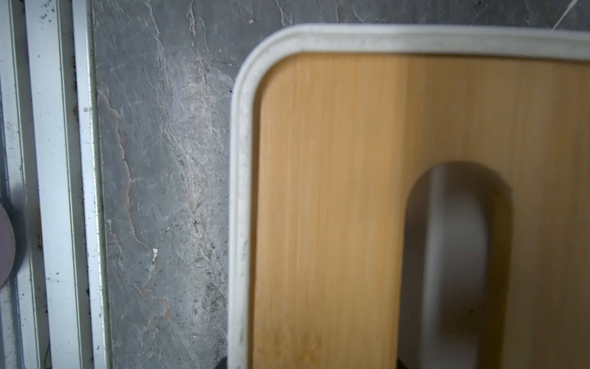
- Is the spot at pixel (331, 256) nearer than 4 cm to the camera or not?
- Nope.
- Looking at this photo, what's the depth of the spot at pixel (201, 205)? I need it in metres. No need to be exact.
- Roughly 0.20 m.
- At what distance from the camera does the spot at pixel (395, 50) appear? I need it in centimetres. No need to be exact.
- Roughly 7 cm.
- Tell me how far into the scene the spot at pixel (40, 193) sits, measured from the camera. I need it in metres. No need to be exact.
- Roughly 0.21 m.
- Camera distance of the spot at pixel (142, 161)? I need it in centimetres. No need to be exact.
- Roughly 20 cm.
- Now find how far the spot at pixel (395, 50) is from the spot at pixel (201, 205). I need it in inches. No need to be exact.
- Roughly 6 in.
